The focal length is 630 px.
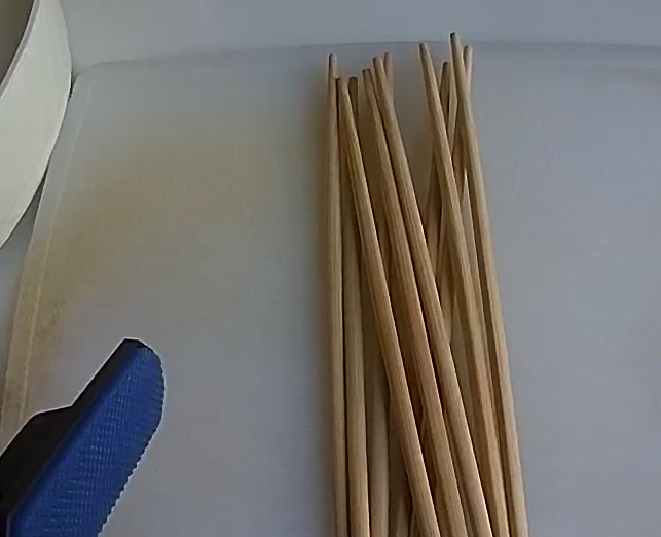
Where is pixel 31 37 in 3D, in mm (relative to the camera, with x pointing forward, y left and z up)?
(263, 146, 104)

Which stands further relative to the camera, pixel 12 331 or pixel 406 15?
pixel 406 15

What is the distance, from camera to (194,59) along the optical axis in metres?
0.324

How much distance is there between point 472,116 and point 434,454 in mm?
153

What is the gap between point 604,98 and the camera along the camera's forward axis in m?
0.283

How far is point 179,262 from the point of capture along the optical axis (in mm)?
281

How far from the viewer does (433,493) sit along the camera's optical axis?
0.739 ft

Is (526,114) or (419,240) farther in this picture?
(526,114)

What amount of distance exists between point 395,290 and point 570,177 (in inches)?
3.86

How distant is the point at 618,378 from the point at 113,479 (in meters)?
0.206

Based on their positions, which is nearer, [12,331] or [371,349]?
[371,349]

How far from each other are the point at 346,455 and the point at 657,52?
25.6 centimetres

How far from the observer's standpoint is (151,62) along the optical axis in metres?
0.328

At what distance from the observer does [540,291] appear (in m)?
0.254

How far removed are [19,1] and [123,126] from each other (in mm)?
140

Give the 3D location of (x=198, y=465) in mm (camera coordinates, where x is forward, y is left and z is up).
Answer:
(249, 55, -81)

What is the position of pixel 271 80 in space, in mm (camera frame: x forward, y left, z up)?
(311, 31, 94)

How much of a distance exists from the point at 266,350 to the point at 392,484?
0.075m

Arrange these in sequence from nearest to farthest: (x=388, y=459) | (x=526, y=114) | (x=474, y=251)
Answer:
(x=388, y=459) → (x=474, y=251) → (x=526, y=114)

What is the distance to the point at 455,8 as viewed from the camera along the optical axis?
326 millimetres

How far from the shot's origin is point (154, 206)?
0.294 meters

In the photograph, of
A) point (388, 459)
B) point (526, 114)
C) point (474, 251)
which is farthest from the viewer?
point (526, 114)

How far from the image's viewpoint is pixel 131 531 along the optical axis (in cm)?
24.2
